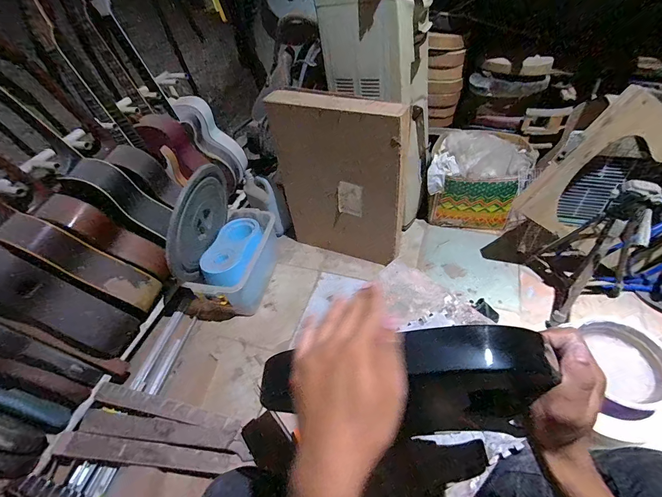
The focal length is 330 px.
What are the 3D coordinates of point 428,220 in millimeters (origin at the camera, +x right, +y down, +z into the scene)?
(461, -134, 1541)

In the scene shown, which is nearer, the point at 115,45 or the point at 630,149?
the point at 630,149

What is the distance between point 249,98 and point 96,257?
1.45m

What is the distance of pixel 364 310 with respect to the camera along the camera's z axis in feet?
1.02

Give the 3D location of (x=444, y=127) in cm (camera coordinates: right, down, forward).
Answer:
(54.0, -57.3, 155.1)

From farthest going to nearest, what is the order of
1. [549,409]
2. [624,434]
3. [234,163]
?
[234,163], [624,434], [549,409]

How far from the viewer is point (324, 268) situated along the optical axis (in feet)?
4.80

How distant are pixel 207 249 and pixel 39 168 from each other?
0.57 meters

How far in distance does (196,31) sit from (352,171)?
1274mm

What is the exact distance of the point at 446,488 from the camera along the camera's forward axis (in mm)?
582

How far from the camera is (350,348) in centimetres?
27.6

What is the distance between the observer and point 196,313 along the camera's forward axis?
4.508 feet

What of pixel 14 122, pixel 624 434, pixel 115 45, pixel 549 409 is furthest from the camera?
pixel 115 45

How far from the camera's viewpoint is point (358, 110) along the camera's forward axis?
39.18 inches

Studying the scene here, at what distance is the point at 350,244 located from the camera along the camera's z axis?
1.42 m

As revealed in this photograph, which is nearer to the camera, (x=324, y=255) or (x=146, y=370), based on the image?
(x=146, y=370)

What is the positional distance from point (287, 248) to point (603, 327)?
3.834ft

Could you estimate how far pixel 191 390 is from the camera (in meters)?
1.12

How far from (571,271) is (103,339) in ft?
5.55

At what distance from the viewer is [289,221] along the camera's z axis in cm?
149.8

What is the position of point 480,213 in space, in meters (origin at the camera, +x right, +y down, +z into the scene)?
(0.646, -0.153, 1.412)

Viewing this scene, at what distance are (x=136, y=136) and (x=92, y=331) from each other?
2.380 ft

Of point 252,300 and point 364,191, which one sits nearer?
point 364,191
